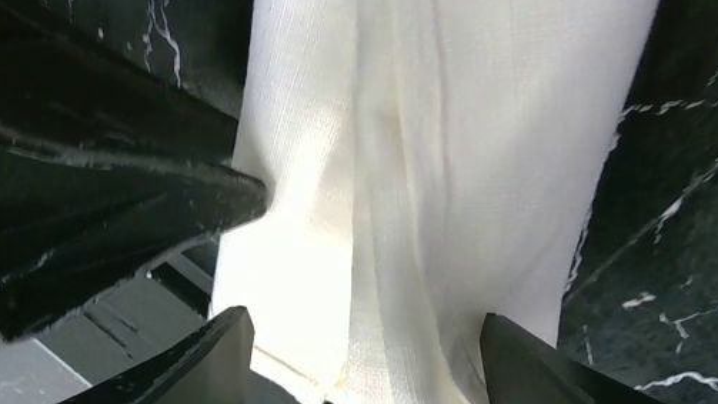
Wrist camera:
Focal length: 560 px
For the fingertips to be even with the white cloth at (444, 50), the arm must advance 0.032m.
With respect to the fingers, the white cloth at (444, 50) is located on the right.
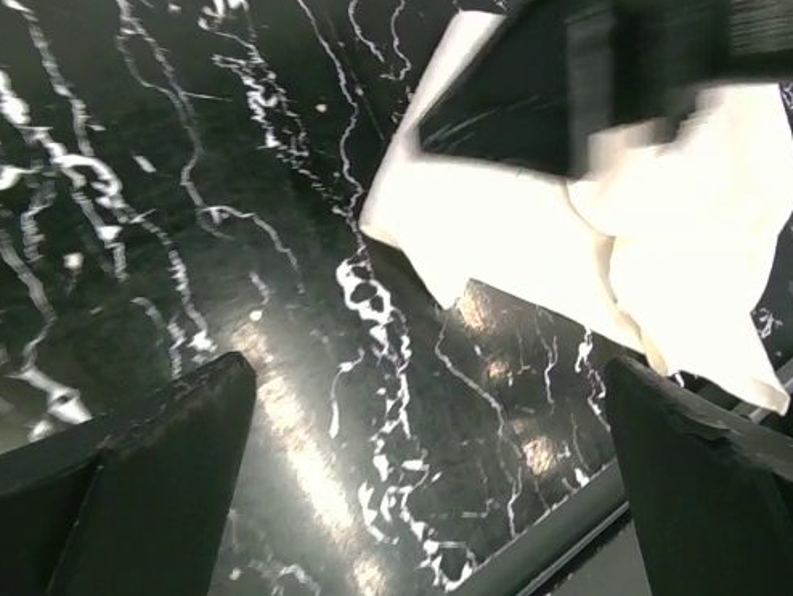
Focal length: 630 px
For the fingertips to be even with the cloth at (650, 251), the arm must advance 0.212m.
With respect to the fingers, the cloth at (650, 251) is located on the right.
